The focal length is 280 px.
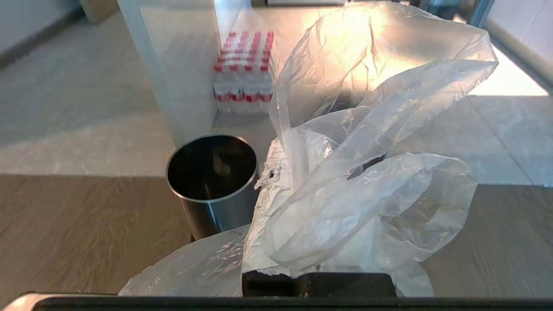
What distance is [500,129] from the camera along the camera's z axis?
111.0cm

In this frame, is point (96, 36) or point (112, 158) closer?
point (112, 158)

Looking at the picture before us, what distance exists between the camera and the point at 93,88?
4.560 feet

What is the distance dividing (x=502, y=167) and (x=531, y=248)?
30.1cm

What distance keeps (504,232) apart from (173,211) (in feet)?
3.222

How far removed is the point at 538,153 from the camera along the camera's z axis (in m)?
1.018

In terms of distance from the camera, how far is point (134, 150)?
1057mm

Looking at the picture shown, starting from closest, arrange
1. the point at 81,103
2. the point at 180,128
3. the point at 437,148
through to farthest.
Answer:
1. the point at 180,128
2. the point at 437,148
3. the point at 81,103

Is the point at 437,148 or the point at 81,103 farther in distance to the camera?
the point at 81,103

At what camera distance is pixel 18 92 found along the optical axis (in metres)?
1.377

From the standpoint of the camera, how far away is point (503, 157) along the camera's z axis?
1.005 m

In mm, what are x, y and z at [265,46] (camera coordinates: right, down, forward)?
(-53, -491, 1220)

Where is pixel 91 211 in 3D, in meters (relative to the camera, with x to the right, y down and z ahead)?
(-0.584, 0.164, 0.870)

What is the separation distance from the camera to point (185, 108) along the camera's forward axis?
86.7 cm

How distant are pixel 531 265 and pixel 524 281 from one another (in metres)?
0.059

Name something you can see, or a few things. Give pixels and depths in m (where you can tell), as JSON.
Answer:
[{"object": "steel bin", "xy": [212, 181], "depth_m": 0.733}, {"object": "clear crinkled trash bag", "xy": [358, 186]}]

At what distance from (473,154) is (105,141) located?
139.5cm

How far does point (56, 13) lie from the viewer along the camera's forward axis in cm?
189.0
